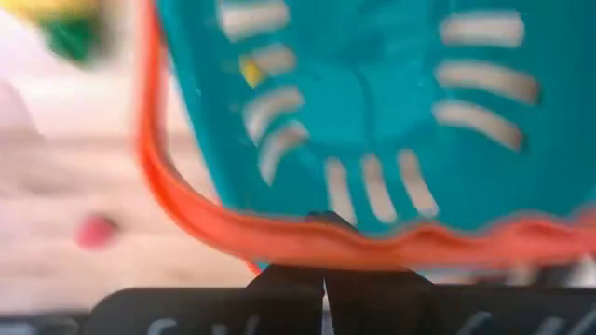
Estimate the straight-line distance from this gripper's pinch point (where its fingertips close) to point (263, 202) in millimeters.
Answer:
98

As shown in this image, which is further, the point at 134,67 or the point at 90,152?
the point at 90,152

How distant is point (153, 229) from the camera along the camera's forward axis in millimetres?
269

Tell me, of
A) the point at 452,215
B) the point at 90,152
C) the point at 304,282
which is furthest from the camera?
the point at 90,152

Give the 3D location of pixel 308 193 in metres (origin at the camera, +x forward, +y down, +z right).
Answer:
(0.220, 0.017, 0.010)

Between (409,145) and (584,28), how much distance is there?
11.2 cm

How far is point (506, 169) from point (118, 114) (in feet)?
0.901

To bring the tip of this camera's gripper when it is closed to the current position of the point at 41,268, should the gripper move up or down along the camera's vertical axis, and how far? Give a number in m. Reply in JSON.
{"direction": "down", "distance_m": 0.080}

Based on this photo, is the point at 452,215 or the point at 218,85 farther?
the point at 452,215

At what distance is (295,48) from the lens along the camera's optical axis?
186 mm

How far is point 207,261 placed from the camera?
287 millimetres

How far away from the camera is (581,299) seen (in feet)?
0.115

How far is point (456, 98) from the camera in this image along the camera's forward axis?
201 mm

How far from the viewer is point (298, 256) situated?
70 millimetres

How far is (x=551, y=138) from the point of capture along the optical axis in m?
0.189

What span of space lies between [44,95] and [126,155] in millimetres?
66

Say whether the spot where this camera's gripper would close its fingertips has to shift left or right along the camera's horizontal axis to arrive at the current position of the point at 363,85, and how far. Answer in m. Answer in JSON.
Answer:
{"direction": "right", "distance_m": 0.034}

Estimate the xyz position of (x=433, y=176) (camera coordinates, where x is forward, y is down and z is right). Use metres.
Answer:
(0.217, 0.005, 0.100)

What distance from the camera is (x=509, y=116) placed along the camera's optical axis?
20.0 centimetres

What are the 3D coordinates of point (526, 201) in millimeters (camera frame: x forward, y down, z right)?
(193, 21, 150)

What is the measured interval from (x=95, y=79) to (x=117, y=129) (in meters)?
0.037

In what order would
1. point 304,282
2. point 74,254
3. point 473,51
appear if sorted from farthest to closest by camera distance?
point 74,254 → point 473,51 → point 304,282

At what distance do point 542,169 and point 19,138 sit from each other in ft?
1.222

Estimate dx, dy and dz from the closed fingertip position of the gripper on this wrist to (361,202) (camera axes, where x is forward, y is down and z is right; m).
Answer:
(0.119, 0.007, 0.040)

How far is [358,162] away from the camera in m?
0.220

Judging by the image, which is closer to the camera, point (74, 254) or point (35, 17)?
point (35, 17)

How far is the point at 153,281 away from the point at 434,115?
29.8 cm
